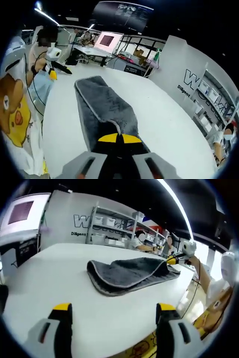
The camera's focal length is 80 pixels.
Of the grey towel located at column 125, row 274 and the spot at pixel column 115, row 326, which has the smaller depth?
the spot at pixel column 115, row 326
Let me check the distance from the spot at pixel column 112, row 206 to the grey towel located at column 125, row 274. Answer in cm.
approx. 322.7 cm
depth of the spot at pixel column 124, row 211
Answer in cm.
approx. 268.6 cm
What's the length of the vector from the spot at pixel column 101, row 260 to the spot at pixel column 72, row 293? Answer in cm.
approx. 30.1 cm
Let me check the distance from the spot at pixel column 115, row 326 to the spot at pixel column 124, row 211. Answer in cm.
approx. 361.5 cm
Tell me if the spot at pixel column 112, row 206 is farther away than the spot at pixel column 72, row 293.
yes
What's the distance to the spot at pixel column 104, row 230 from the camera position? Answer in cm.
approx. 265.5 cm
